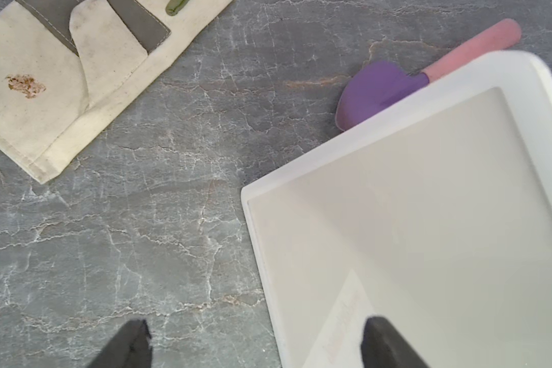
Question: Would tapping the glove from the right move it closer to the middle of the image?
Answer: No

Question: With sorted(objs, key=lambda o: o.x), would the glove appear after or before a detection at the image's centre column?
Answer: Before

